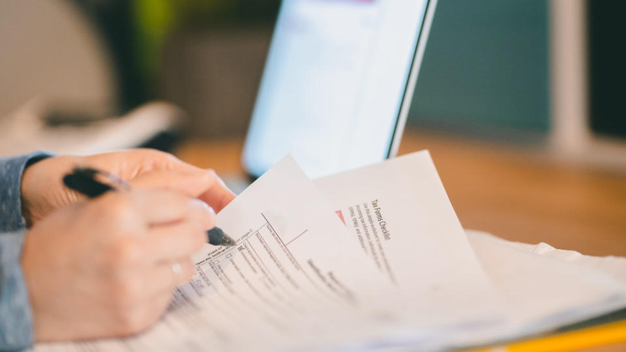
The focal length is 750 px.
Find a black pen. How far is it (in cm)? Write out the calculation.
Position in the image: (114, 182)
Opposite edges: (68, 173), (235, 244)
Apparent span = sqrt((235 - 68)^2 + (244 - 173)^2) = 181 px
Real span ≈ 13.0 cm
Distance = focal length * real span / apparent span = 750 * 13.0 / 181 = 53.9 cm
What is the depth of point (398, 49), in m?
0.763
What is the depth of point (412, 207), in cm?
59.0
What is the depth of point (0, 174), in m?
0.667
